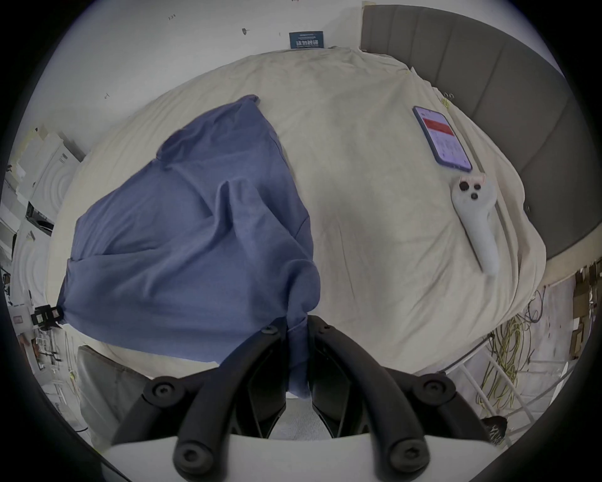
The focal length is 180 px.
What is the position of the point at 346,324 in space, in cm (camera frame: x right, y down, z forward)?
(4.1, 7.4, 14.7)

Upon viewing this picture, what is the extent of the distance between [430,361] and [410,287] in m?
0.086

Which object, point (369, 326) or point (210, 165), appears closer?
point (369, 326)

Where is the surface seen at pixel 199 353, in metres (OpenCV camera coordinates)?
(-0.101, 0.112, 0.137)

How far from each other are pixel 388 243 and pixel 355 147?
0.463 feet

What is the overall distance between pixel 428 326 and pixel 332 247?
0.130 meters

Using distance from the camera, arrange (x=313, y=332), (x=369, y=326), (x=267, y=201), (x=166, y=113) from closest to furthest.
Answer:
(x=313, y=332) < (x=369, y=326) < (x=267, y=201) < (x=166, y=113)

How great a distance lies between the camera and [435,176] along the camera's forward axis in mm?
194

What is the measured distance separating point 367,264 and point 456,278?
0.368 ft

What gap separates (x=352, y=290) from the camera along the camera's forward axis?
0.514 ft

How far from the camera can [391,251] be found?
0.544 feet

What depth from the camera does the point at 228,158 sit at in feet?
0.711

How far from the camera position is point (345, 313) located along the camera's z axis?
0.492 feet

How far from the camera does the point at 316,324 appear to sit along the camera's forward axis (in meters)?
0.092

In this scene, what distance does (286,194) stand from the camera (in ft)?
0.604

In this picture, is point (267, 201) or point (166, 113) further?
point (166, 113)

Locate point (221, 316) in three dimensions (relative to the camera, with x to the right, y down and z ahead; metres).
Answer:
(-0.074, 0.070, 0.146)

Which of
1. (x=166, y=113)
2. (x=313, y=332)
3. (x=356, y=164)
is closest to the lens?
(x=313, y=332)

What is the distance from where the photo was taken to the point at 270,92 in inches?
11.73

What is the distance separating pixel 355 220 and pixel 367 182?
5.6 centimetres

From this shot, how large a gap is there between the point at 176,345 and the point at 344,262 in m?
0.198

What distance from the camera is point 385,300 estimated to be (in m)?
0.150

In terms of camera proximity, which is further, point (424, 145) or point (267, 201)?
point (424, 145)
